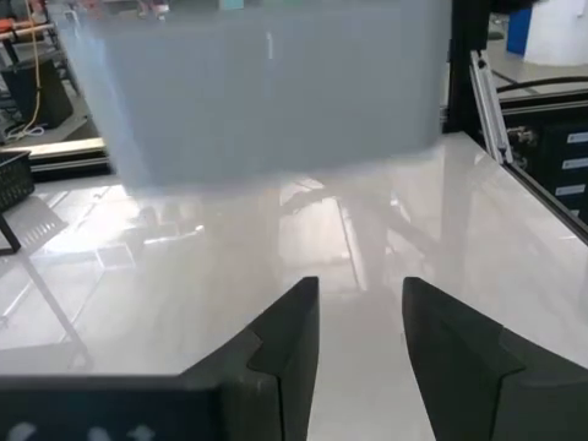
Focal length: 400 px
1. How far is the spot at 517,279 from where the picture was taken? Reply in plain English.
Depth: 28.3cm.
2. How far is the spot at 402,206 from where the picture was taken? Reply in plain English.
Depth: 39.3cm.
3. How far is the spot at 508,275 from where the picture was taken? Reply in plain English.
Depth: 28.9cm.
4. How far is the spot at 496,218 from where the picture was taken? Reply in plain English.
Depth: 35.2cm.
